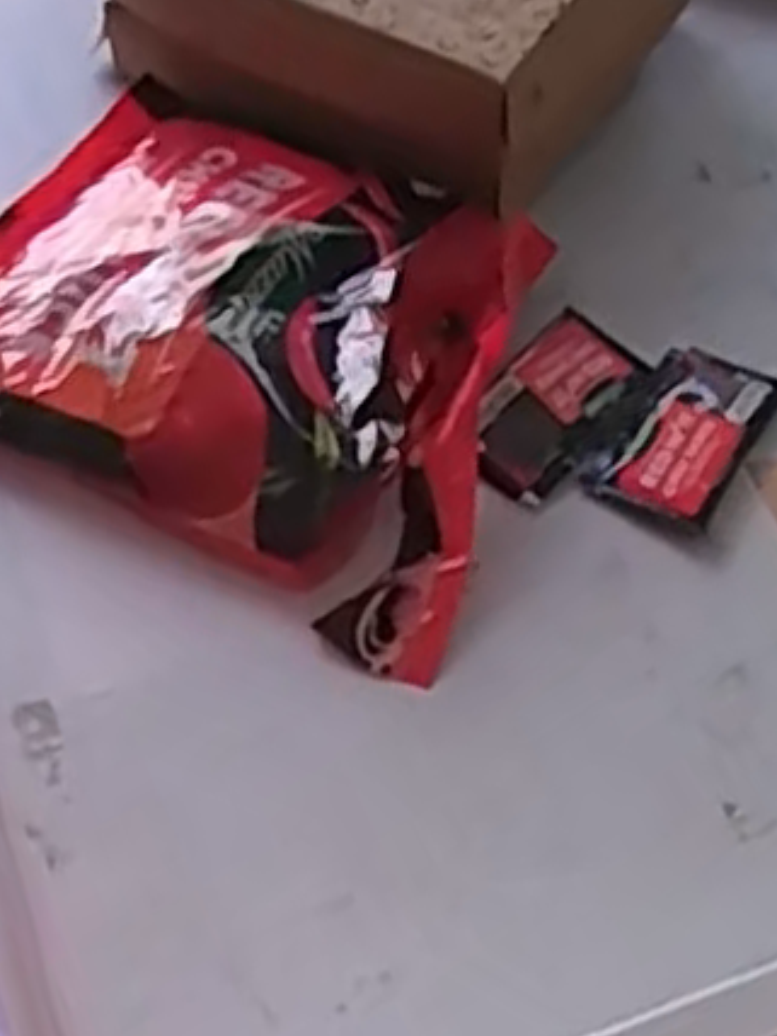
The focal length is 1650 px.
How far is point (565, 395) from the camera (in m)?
0.48
